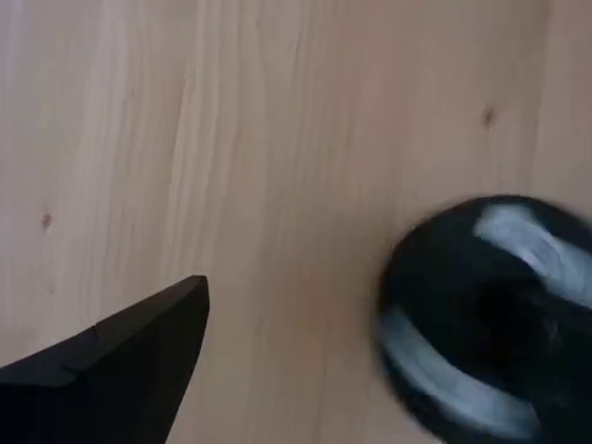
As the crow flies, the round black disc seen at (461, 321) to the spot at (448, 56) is 0.092m.
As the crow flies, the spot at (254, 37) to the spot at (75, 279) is 0.119m.
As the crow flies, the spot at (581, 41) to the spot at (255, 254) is 0.135m.
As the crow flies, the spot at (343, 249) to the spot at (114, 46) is 0.126m.
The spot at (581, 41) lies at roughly 0.130m from the camera.
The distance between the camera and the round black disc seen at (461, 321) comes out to 0.108m.
